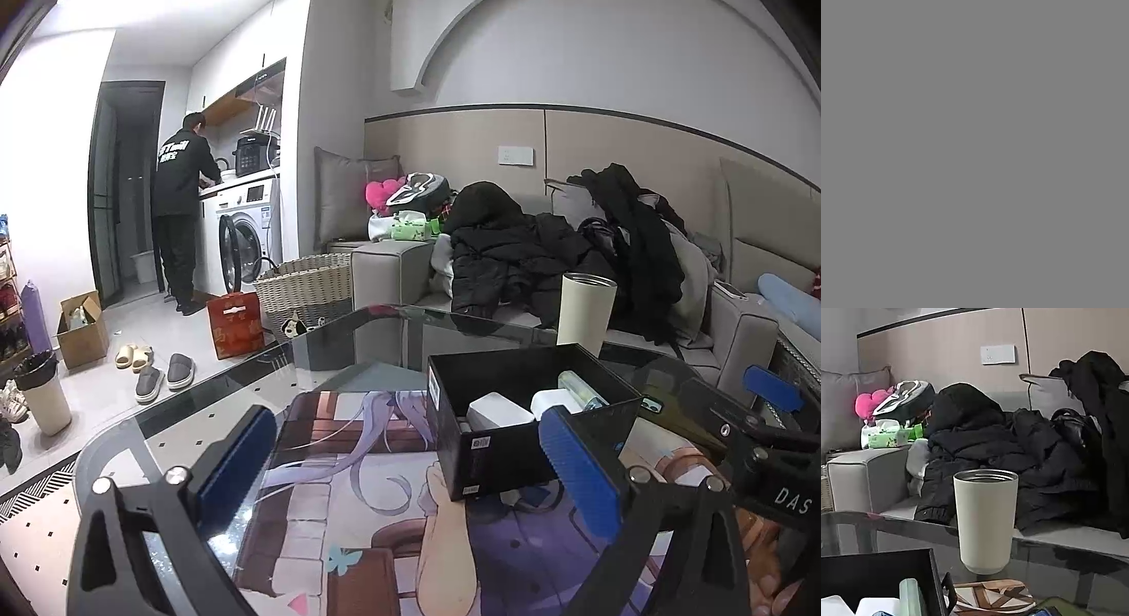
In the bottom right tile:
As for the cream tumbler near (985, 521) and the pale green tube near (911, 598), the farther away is the cream tumbler.
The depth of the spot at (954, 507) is 80.1 centimetres.
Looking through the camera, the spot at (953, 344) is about 150.0 centimetres away.
